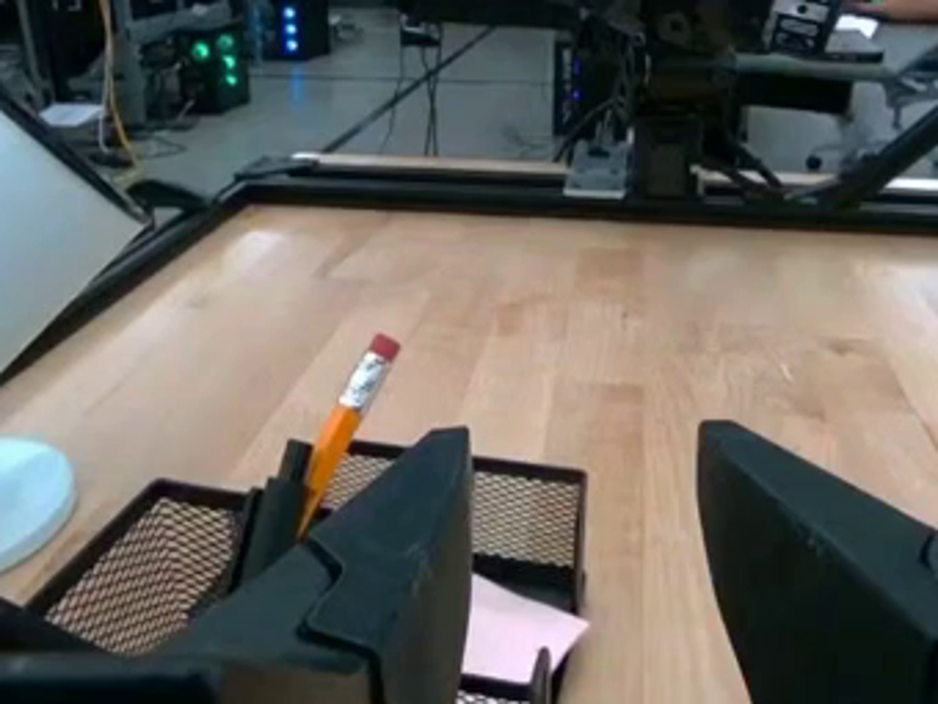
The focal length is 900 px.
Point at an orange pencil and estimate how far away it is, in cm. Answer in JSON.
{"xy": [346, 412], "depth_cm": 21.1}
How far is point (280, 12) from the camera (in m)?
4.984
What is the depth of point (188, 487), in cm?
39.2
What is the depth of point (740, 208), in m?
0.739
